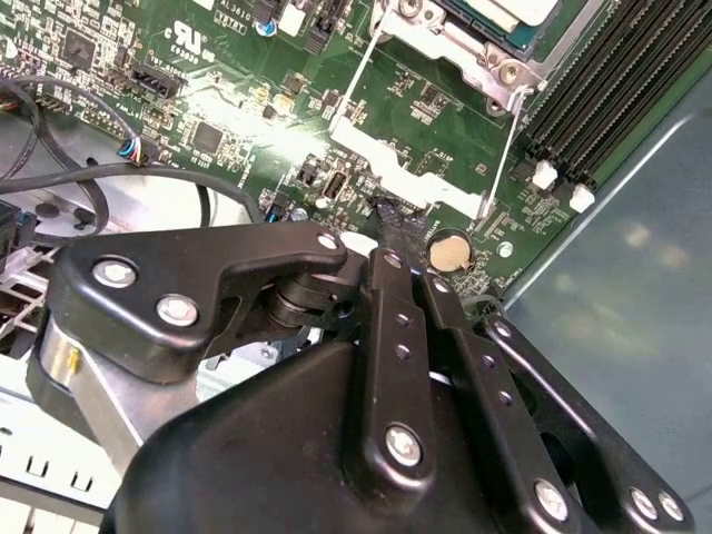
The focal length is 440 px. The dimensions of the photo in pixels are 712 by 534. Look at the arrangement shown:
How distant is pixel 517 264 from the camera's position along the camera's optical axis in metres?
0.220

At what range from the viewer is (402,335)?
89 millimetres

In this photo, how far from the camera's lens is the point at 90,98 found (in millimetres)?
182

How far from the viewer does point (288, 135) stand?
191 mm

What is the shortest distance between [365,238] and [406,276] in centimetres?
3.2

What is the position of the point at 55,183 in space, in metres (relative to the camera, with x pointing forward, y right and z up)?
(0.185, -0.127, 0.035)

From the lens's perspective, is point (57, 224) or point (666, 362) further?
point (57, 224)

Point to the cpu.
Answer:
[510,10]

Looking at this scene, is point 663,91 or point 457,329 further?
point 663,91

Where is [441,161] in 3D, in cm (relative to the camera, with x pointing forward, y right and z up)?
(19.5, 3.8, 4.5)

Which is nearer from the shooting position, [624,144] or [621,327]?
[621,327]

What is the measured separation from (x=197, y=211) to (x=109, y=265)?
0.163 meters

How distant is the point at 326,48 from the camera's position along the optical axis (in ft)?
0.566

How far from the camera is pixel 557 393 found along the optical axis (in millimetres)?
104

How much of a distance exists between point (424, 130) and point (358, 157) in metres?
0.030

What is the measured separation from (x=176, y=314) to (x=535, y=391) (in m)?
0.085

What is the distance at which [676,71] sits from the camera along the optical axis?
0.170 meters

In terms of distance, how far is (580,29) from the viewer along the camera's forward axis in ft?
0.538
